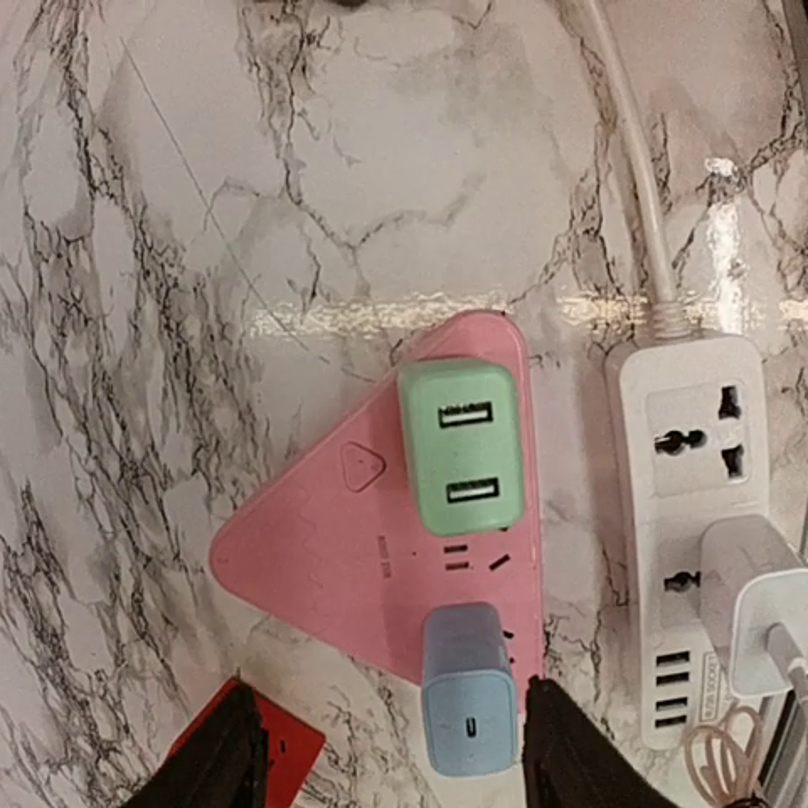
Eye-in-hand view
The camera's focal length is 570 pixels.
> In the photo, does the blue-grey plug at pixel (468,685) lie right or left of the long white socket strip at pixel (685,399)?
Left.
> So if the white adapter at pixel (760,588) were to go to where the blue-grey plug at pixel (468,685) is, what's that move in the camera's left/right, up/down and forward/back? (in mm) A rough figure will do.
76 mm left; 30 mm down; 22 mm forward.
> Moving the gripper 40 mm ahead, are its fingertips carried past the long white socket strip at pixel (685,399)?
No.
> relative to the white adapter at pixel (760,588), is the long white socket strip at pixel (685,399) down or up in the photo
Up.
